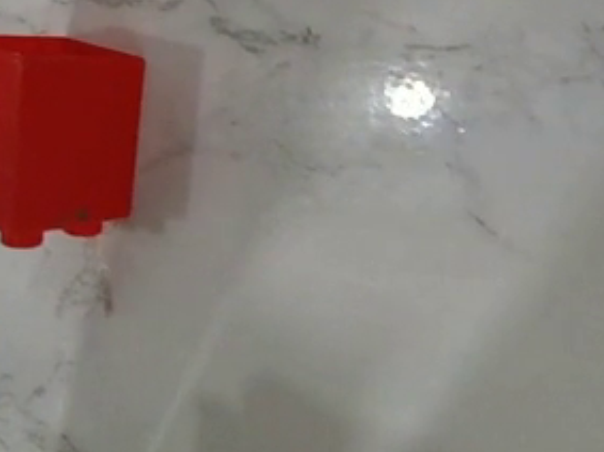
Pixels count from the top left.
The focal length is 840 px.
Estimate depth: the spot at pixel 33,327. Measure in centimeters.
Approximately 23.7 centimeters.
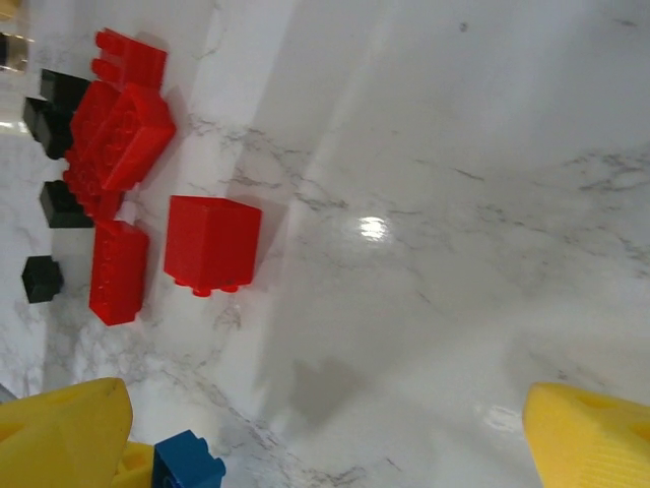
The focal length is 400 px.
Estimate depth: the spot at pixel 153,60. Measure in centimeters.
Approximately 23.9 centimeters.
